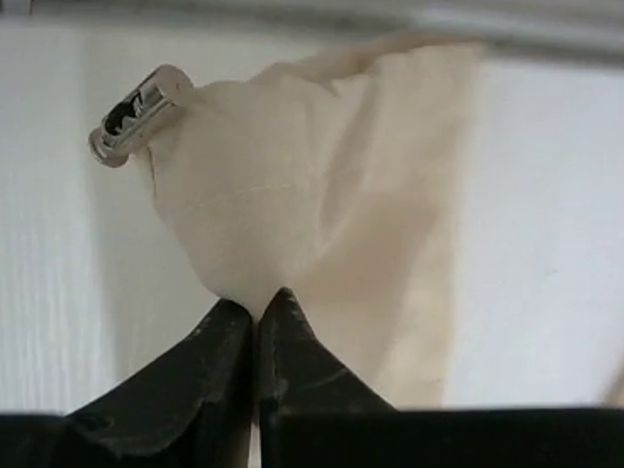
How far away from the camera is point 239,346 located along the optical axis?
0.350 ft

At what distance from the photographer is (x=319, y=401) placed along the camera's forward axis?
83 mm

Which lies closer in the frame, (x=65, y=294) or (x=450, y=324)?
(x=65, y=294)

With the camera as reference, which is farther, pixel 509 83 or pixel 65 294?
pixel 509 83

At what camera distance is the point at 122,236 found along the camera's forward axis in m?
0.28

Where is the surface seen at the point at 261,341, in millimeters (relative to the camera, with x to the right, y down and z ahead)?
(-8, 18, 111)

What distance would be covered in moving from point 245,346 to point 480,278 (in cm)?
24.5

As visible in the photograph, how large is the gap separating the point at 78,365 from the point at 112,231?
6.3 cm

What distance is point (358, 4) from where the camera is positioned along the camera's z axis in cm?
29.7

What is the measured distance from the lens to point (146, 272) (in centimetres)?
28.6

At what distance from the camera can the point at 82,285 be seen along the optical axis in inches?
11.02

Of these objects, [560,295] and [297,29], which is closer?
[297,29]

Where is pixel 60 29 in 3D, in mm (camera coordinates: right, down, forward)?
(-97, -78, 251)

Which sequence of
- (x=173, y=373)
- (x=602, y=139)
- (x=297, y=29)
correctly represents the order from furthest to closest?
(x=602, y=139) → (x=297, y=29) → (x=173, y=373)

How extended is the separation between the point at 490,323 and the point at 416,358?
5.0 centimetres

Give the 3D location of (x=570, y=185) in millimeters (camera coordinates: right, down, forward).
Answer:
(130, -24, 336)

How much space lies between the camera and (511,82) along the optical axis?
1.019 feet

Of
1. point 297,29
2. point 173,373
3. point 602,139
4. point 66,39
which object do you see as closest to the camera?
point 173,373

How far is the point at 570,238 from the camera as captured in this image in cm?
34.5

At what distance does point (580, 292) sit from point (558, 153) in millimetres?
79

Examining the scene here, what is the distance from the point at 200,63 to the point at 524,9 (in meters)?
0.16

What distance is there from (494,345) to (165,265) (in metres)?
0.18

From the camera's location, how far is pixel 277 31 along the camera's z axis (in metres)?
0.28
